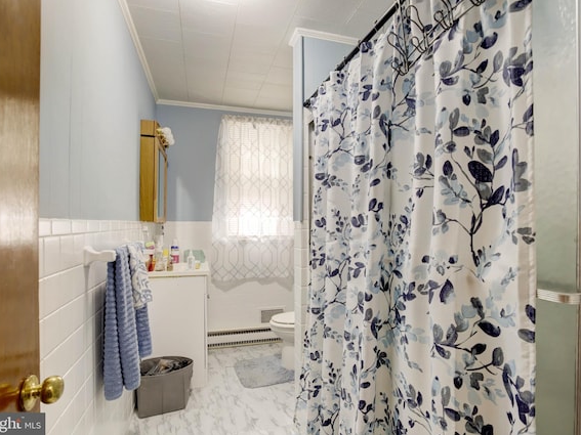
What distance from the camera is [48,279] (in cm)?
98

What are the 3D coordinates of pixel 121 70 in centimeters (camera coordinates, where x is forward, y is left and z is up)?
(191, 96, 84)

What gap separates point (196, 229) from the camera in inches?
136

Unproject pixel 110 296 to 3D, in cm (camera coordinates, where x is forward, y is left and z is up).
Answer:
(139, 75, -33)

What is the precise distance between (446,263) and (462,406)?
35 centimetres

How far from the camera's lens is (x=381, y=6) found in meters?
1.86

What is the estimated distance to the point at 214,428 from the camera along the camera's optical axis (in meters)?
2.05

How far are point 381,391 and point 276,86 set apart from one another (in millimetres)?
2611

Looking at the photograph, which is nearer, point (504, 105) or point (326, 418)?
point (504, 105)

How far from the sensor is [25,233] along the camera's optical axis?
2.09 feet

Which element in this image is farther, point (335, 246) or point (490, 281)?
point (335, 246)

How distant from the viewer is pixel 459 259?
794 mm

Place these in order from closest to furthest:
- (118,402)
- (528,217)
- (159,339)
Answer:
(528,217), (118,402), (159,339)

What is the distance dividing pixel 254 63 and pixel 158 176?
116 cm

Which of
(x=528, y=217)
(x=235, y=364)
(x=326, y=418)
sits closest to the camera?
(x=528, y=217)

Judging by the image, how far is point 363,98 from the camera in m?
1.24

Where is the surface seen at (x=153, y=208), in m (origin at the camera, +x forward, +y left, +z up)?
(2.49, 1.03, 0.07)

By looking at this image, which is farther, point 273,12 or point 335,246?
point 273,12

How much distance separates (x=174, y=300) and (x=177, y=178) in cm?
143

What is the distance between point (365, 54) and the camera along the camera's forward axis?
1254mm

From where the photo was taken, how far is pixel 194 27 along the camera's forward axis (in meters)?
2.07

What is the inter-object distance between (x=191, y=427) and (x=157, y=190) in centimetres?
166

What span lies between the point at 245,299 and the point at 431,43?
307 centimetres
